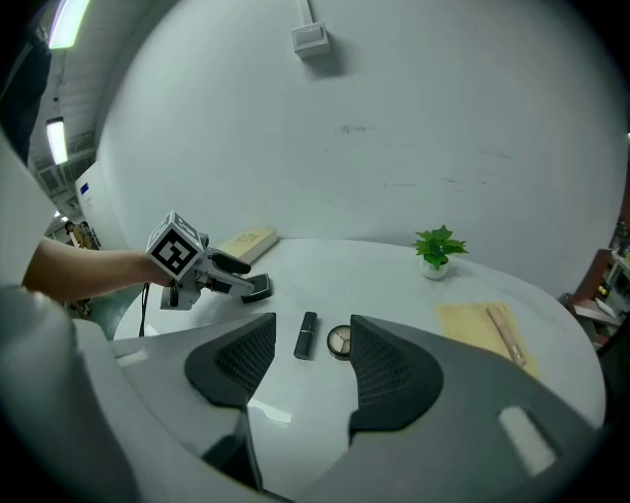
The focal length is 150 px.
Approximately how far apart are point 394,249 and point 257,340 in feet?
1.373

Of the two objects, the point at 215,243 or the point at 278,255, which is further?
the point at 215,243

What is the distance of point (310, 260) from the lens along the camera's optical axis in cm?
41.8

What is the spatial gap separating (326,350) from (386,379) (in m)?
0.180

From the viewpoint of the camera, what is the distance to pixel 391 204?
1.305ft

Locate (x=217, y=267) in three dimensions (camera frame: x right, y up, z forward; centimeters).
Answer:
(-17.2, -3.1, 25.0)

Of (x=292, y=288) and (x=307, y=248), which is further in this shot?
(x=307, y=248)

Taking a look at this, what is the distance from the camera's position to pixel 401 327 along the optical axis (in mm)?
71

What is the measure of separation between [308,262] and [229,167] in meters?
0.437

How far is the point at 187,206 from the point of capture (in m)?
0.622

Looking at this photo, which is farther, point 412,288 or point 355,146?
point 355,146

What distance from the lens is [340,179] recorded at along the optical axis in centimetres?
40.3

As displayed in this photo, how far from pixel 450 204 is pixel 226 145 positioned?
0.725 meters

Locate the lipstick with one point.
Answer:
(306, 335)

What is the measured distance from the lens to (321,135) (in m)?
0.350

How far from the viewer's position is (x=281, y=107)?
0.326m

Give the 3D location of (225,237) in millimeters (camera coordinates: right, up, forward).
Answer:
(-401, 62, 642)

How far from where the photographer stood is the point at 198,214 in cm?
62.5
